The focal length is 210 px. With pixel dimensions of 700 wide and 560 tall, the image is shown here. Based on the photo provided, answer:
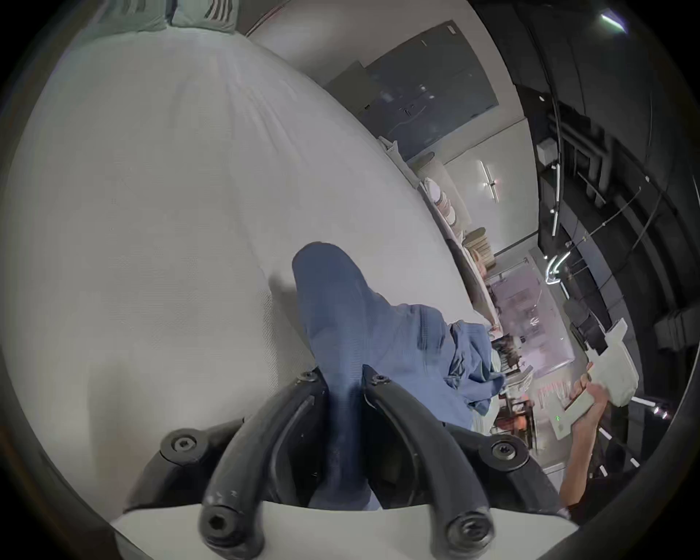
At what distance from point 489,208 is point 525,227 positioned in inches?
66.95

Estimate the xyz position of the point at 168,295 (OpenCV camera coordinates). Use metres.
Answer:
(-0.087, 0.007, 0.074)

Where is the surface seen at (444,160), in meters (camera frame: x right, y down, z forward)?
(1.478, -1.867, 2.692)

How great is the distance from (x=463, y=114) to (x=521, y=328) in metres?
6.020

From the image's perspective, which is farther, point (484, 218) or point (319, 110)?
point (484, 218)

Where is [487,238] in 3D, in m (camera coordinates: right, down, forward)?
(3.363, -1.005, 4.307)

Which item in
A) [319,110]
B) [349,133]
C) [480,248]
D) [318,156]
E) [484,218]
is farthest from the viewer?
[480,248]

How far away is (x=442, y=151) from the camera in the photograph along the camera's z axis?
2.557 metres

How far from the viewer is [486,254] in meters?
4.685

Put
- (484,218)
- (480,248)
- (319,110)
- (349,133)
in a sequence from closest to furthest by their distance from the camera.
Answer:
(319,110), (349,133), (484,218), (480,248)

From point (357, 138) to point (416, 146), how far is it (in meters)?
2.594

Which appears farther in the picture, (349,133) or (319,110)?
(349,133)

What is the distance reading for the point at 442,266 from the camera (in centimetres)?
60.8

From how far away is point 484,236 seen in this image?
406.1cm

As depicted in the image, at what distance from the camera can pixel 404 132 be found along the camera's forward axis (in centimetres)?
232.1

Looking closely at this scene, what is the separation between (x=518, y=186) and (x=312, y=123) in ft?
15.221

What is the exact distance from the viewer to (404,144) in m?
2.477

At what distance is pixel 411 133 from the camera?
2.336 metres

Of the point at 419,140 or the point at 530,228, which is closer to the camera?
the point at 419,140

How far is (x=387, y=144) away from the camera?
3.210 feet

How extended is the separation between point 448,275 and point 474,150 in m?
3.175

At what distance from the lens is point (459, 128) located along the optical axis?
7.266 feet

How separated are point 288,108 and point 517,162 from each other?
4281 millimetres
